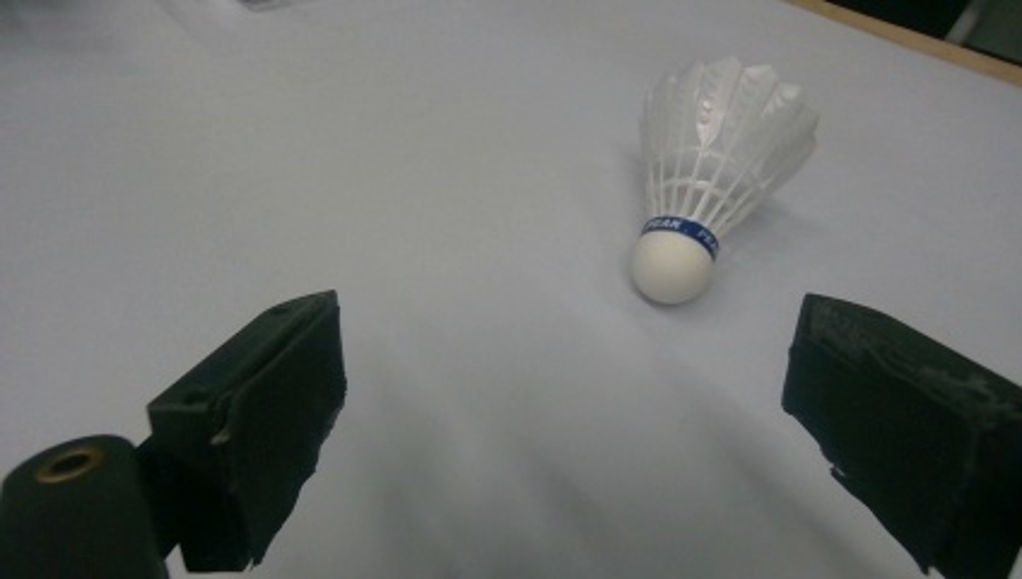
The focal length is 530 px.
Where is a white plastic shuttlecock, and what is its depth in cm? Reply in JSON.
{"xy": [729, 119], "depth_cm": 17.2}
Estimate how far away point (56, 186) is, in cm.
20.3
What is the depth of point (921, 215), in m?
0.218
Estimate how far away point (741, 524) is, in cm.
13.3
